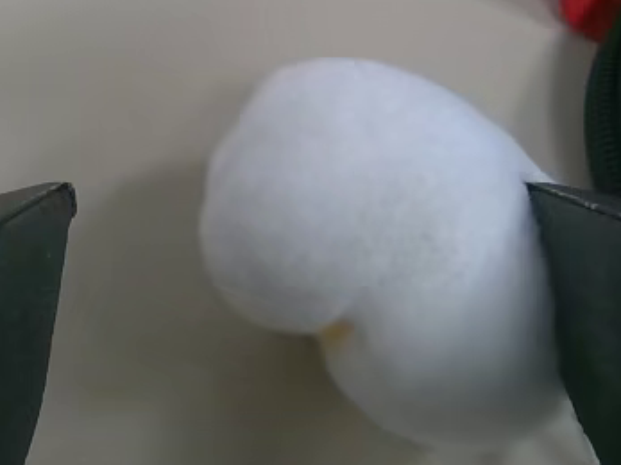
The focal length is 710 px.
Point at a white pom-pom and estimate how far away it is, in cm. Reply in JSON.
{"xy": [383, 244], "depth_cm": 9.0}
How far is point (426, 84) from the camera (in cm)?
10.5
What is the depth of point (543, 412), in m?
0.091
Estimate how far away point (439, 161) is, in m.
0.094
